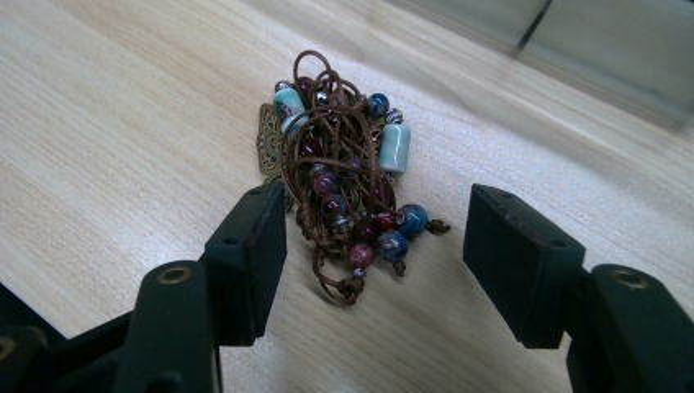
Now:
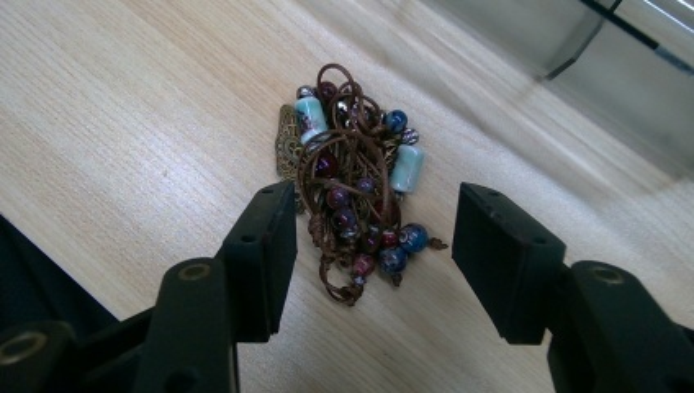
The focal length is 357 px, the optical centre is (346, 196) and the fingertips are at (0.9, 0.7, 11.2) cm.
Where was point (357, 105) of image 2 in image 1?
[336, 88]
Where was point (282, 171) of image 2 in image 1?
[265, 168]
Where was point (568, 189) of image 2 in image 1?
[565, 154]
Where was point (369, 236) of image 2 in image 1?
[363, 224]
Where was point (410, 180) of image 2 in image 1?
[398, 157]
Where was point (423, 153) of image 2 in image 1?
[408, 130]
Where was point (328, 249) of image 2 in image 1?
[320, 241]
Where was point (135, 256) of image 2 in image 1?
[109, 279]
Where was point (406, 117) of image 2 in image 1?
[387, 99]
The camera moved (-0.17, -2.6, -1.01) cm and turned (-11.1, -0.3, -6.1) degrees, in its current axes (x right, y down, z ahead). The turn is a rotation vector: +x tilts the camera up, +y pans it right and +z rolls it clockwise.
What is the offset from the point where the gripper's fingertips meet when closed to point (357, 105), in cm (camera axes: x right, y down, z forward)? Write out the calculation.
Same point in image 1: (336, 88)
Lens distortion: small
Corrected for the turn = (336, 88) rotated by (11.1, 0.3, 6.1) degrees = (354, 6)
Parallax in y = 6 − 105 = -99 px
Pixels from centre = 6 − 196 = -190 px
Depth = (focal length × move down − pixels from centre × move ahead) / parallax = (357 × (-2.6) − (-190) × (-1.01)) / (-99) = (-928.2 − 191.9) / (-99) = -1120.1 / (-99) = 11.3 cm
Right of the camera = (x − centre x) × depth / focal length = (357 − 346) × 11.3 / 357 = 0.3 cm
Down from the camera = (y − centre y) × depth / focal length = (105 − 196) × 11.3 / 357 = -2.9 cm
From the fingertips = (right, down, depth) − fingertips = (0.3, -2.9, 11.3) − (0.9, 0.7, 11.2) = (-0.6, -3.6, 0.1) cm
Is that point where the fingertips would close? no
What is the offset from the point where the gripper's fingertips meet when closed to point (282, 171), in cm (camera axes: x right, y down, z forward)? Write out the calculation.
Same point in image 1: (265, 168)
Lens distortion: small
Corrected for the turn = (265, 168) rotated by (11.1, 0.3, 6.1) degrees = (271, 88)
Parallax in y = 88 − 171 = -83 px
Pixels from centre = 88 − 196 = -108 px
Depth = (focal length × move down − pixels from centre × move ahead) / parallax = (357 × (-2.6) − (-108) × (-1.01)) / (-83) = (-928.2 − 109.08) / (-83) = -1037.28 / (-83) = 12.5 cm
Right of the camera = (x − centre x) × depth / focal length = (282 − 346) × 12.5 / 357 = -2.2 cm
Down from the camera = (y − centre y) × depth / focal length = (171 − 196) × 12.5 / 357 = -0.9 cm
From the fingertips = (right, down, depth) − fingertips = (-2.2, -0.9, 12.5) − (0.9, 0.7, 11.2) = (-3.1, -1.6, 1.3) cm
Is that point where the fingertips would close? no
